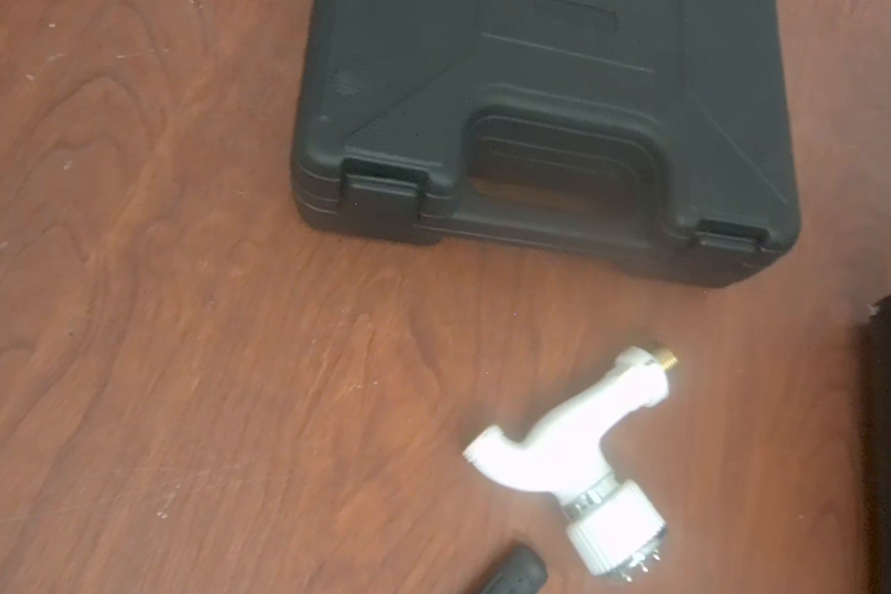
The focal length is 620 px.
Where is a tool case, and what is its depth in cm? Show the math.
Location: (543, 78)
Opposite edges: (312, 16), (783, 86)
Apparent size = sqrt((783 - 312)^2 + (86 - 16)^2) = 476 px
Physical size: about 22.5 cm
Depth = focal length * physical size / apparent size = 620 * 22.5 / 476 = 29.3 cm
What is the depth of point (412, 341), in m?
0.291
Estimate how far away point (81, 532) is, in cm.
24.3
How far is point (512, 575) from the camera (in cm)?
26.1
